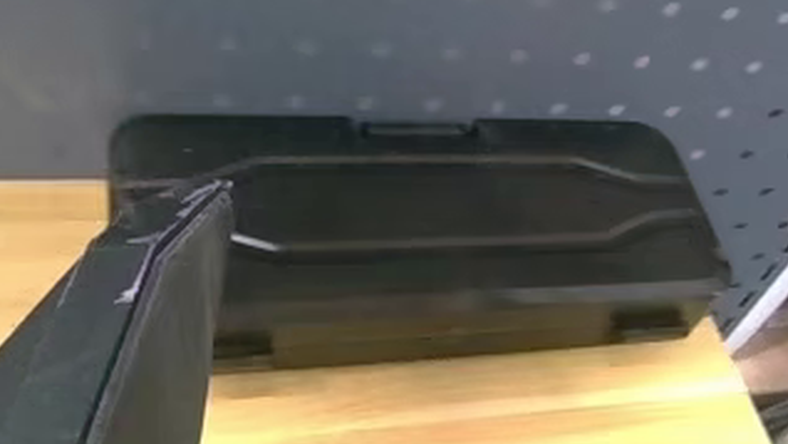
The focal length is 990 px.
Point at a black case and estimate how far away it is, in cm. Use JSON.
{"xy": [392, 241], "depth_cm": 31.3}
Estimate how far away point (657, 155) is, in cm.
37.9
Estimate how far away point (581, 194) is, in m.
0.352
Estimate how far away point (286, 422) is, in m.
0.296
